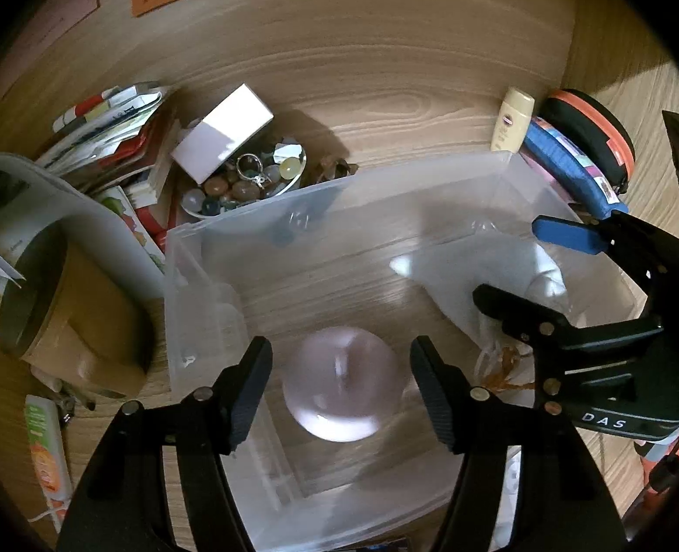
What's the depth of pixel 508,281 in this frame? A rough figure will do. Answer: I'd estimate 14 cm.
Can you tell how far pixel 447,165 is from the camera? A rough figure will do. Answer: Depth: 16 cm.
Pixel 408,329 and pixel 486,323: which one is nearer to the camera? Answer: Pixel 486,323 is in front.
Tell which is farther away: pixel 243,160 or pixel 553,234. Answer: That's pixel 243,160.
How far away does pixel 324,333 sit from the point where this was shot? A rough figure will do. Answer: The depth is 13 cm.
Say how far pixel 553,234 is from pixel 486,323. A rough figure will do. Answer: My estimate is 8 cm.
What's the as-the-crow-flies distance from pixel 508,281 to pixel 447,165? A rough figure will do. Answer: Estimated: 9 cm.
I need the actual distance from pixel 243,160 to pixel 408,329, not the on-screen one. A rough figure will do. Answer: I'd say 17 cm.
